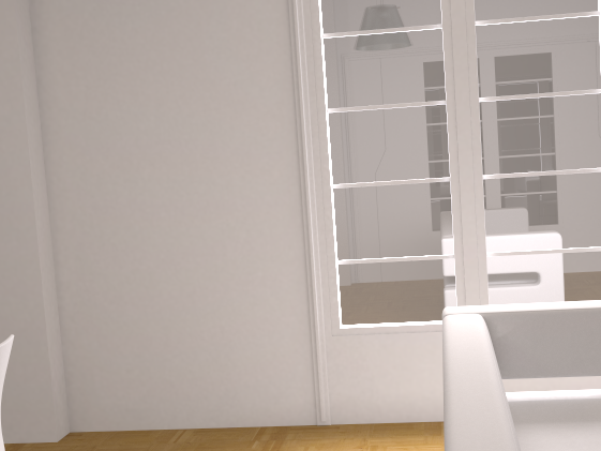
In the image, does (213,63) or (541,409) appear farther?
(213,63)

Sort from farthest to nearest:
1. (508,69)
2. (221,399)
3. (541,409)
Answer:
(221,399) > (508,69) > (541,409)

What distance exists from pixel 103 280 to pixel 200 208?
691 millimetres

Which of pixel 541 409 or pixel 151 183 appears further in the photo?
pixel 151 183

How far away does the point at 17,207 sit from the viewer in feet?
16.8

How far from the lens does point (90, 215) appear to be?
527 centimetres

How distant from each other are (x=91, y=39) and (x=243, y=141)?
100cm

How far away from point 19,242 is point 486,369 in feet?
10.7

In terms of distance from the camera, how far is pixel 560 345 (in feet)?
11.5

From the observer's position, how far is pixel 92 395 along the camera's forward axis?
5.36 metres

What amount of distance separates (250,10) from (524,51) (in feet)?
4.75

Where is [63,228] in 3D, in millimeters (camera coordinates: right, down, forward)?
(-1313, 19, 5301)

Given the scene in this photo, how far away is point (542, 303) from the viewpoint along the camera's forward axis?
3619 millimetres

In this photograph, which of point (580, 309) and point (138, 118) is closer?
point (580, 309)

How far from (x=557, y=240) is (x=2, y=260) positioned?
297 cm

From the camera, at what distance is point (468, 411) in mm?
2220

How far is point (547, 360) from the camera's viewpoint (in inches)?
138

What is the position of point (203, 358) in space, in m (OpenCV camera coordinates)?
(-0.54, 0.74, 5.25)

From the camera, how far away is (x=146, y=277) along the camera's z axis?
526cm

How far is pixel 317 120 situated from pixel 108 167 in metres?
1.18

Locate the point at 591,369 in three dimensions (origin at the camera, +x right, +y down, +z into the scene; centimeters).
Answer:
(108, 53, 349)

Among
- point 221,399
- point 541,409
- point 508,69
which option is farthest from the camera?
point 221,399

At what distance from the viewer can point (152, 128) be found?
204 inches
